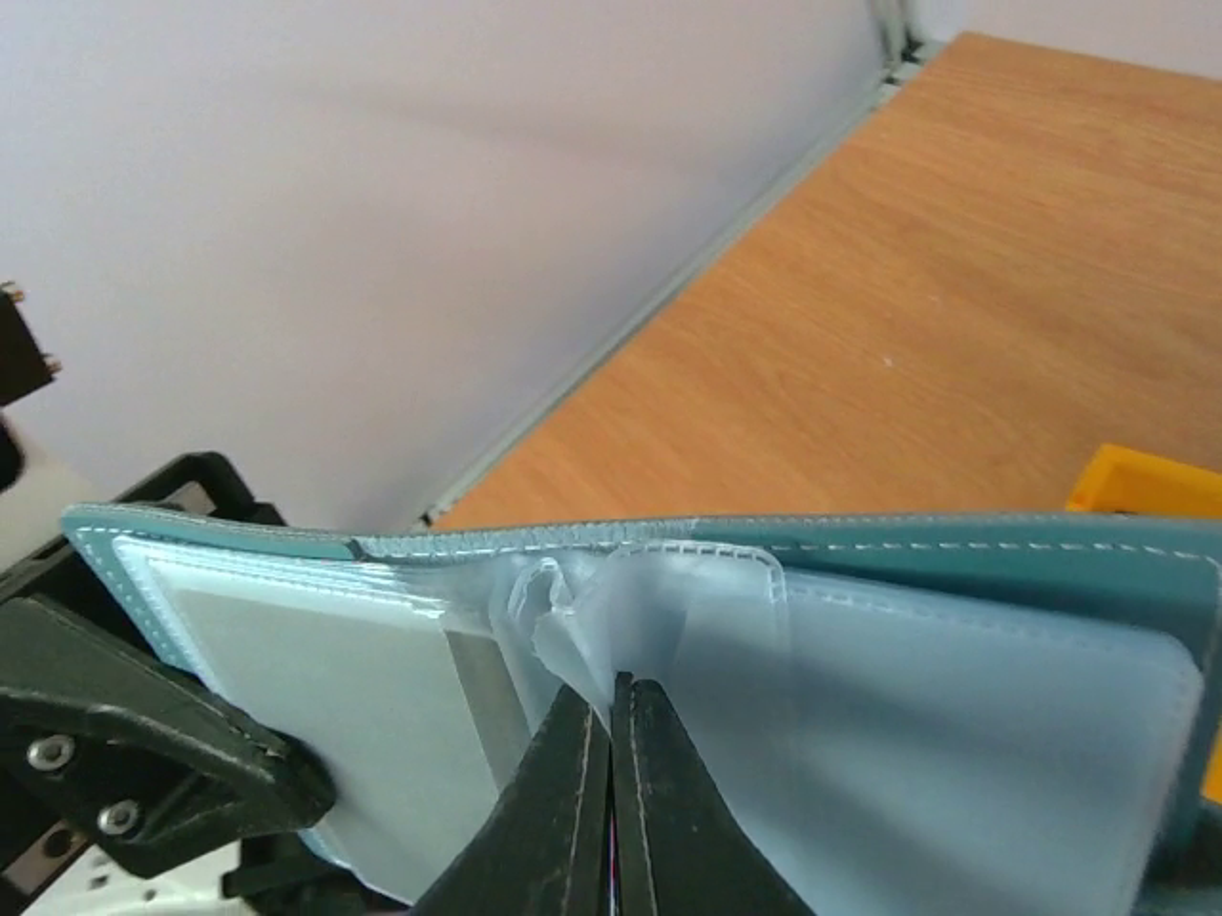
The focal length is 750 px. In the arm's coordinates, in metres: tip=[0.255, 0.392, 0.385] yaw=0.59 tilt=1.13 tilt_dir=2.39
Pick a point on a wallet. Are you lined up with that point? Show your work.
Wallet: at (948, 714)
Where the gripper would land if it went straight down: (610, 718)
Gap right in the image ≈ 0.039 m
Gap up in the image ≈ -0.002 m
Image right, in the arm's axes = (cos(yaw), sin(yaw)) = (cos(0.59), sin(0.59)) = (0.831, 0.556)
Image up, in the arm's axes = (-sin(yaw), cos(yaw)) = (-0.556, 0.831)
Move = gap right × image right + gap up × image up = 0.039 × (0.831, 0.556) + (-0.002) × (-0.556, 0.831) = (0.034, 0.020) m
Goal = tip + move = (0.255, 0.392) + (0.034, 0.020) = (0.289, 0.412) m
Length of the move = √(0.034² + 0.020²) = 0.039 m
Lined up (within 0.02 m)? 0.039 ≥ 0.02, so no
